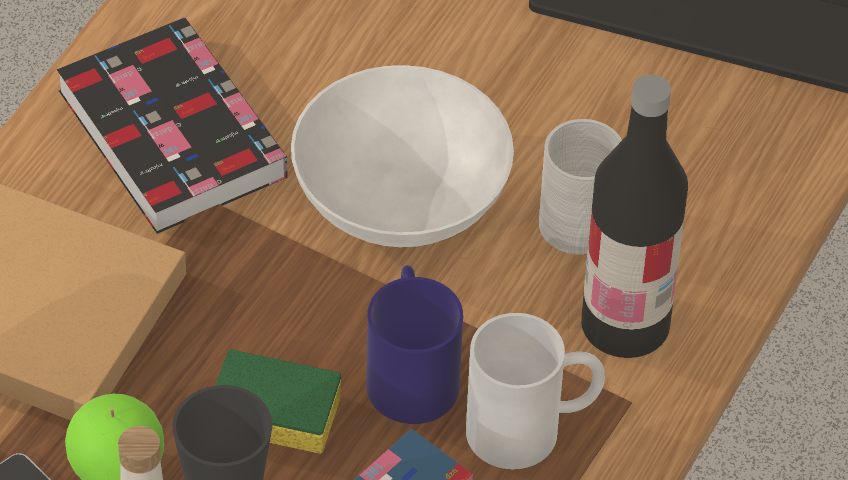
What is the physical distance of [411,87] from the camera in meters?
3.007

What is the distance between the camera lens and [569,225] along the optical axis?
9.589 ft

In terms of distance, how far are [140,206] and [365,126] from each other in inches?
8.33

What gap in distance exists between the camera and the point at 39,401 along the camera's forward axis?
282.4 cm

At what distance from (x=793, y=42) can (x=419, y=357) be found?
0.551 meters

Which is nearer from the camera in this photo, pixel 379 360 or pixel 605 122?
pixel 379 360

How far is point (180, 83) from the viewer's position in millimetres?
3026

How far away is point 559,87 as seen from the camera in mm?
3072

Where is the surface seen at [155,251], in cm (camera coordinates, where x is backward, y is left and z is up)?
(-290.0, 22.8, -1.0)

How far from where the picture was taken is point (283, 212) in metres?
2.973

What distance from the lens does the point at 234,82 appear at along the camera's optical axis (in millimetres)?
3067

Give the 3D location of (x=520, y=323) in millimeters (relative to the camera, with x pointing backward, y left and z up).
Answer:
(-2771, -78, -68)

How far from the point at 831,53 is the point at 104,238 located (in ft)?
2.257

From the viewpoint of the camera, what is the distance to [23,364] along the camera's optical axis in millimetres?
2822

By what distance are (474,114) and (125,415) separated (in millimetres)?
455

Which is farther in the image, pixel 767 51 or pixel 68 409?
pixel 767 51

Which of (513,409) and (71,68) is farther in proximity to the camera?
(71,68)
